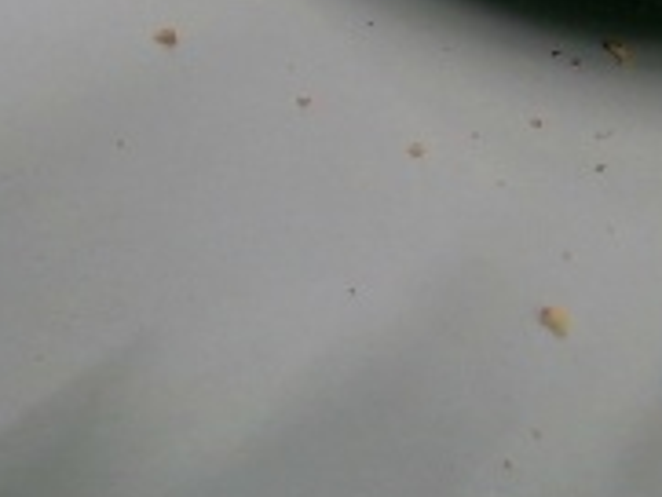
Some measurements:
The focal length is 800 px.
The camera sees point (115, 414) at a depth of 4.7 in.
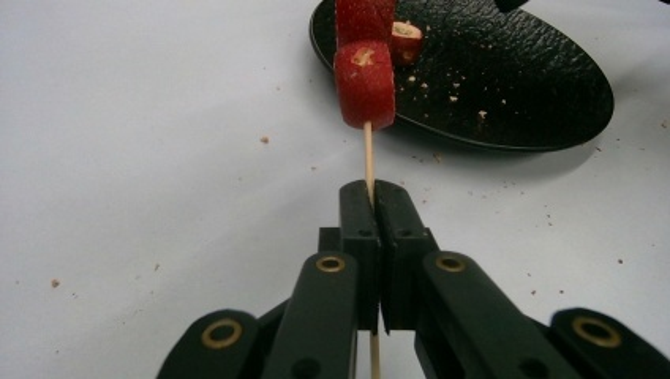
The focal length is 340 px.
The camera sees point (269, 59) at a depth of 9.3 in.
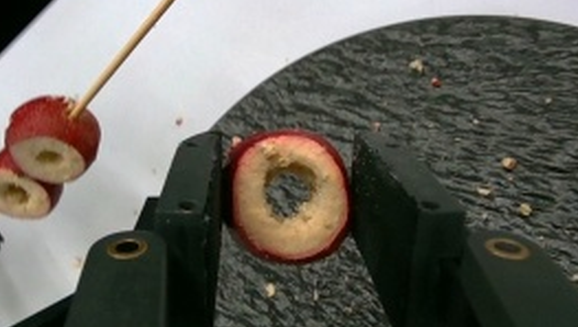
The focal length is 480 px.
The camera sees point (528, 80) at a depth of 6.8 in.
